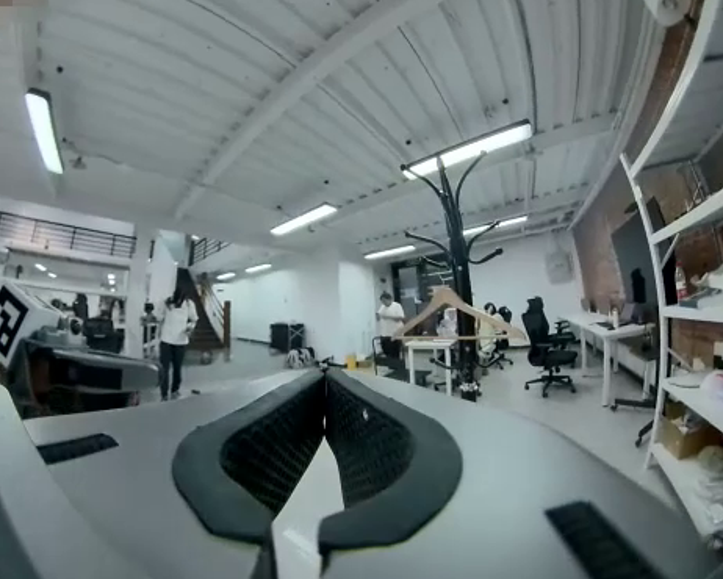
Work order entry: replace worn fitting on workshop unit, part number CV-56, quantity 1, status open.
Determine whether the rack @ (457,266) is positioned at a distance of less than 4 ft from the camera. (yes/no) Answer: yes
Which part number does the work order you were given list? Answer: Part number CV-56
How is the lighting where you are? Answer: The room is brightly lit by long ceiling lights.
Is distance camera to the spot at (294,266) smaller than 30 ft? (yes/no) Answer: yes
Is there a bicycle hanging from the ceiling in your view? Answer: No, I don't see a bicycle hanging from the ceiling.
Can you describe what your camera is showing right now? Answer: I see a wide-angle view of a bright white indoor workspace with dark gripper fingers in front, and a black coat stand, desks, office chairs, shelves and a few people beyond.
